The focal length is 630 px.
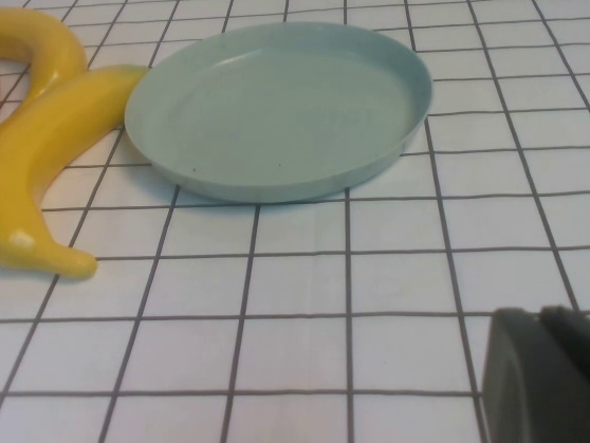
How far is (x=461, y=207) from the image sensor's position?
33.4 centimetres

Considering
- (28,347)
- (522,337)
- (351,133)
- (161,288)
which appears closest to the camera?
(522,337)

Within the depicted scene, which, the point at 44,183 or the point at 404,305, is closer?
the point at 404,305

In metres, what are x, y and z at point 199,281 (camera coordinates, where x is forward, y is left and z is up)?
(0.306, 0.046, -0.029)

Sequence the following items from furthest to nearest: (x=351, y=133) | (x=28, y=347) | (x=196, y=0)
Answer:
(x=196, y=0)
(x=351, y=133)
(x=28, y=347)

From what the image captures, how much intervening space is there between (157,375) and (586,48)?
367 millimetres

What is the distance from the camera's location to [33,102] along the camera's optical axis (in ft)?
1.22

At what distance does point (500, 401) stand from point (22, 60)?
46.2 cm

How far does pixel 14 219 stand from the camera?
30.4 cm

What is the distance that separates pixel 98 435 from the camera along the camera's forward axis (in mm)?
247

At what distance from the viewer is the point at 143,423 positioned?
0.820ft

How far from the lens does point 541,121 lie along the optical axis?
0.39 meters

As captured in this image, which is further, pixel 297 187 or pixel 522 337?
pixel 297 187

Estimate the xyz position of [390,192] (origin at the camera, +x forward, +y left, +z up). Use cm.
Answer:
(34.7, -5.2, 1.6)

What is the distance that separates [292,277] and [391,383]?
2.86 inches

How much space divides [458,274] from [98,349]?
16.7 centimetres

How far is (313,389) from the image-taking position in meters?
0.26

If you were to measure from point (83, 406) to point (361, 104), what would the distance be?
0.25 metres

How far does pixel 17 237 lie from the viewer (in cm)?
30.0

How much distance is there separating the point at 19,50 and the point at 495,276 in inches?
14.57

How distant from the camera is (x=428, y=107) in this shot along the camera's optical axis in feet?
1.22

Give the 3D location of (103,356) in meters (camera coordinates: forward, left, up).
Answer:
(0.275, 0.083, -0.059)

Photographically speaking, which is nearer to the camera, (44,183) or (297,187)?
(297,187)
